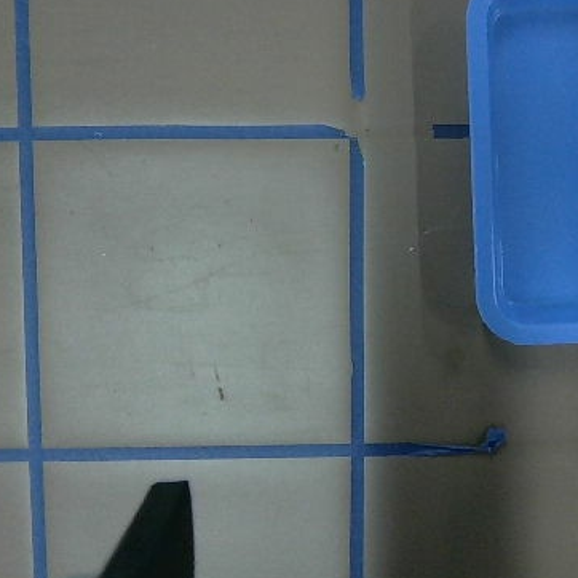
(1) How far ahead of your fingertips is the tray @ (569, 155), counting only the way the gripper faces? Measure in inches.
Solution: The axial distance from the jaws to the tray is 15.5 inches.
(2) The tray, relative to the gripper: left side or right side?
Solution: To grasp the tray, the jaws have to slide right.
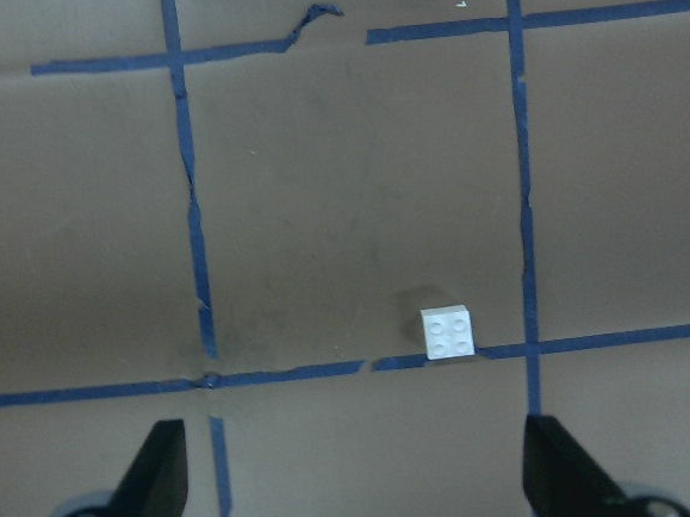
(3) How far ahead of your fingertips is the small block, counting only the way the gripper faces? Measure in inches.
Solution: The axial distance from the jaws to the small block is 8.7 inches.
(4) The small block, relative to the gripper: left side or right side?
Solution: To grasp the small block, the jaws have to slide right.
